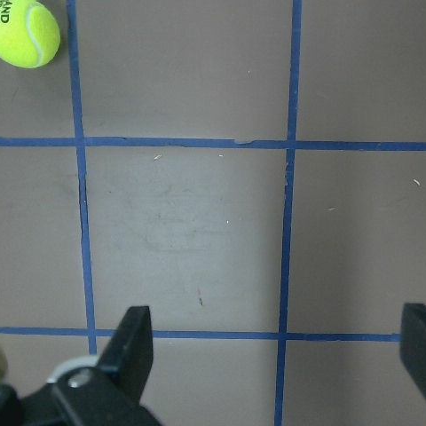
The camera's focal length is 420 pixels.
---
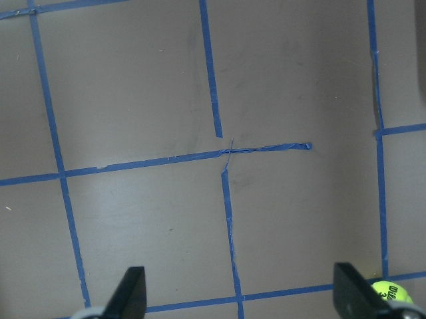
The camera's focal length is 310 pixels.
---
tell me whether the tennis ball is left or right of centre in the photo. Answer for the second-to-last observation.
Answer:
Left
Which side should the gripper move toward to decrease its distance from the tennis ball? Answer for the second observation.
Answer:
Right
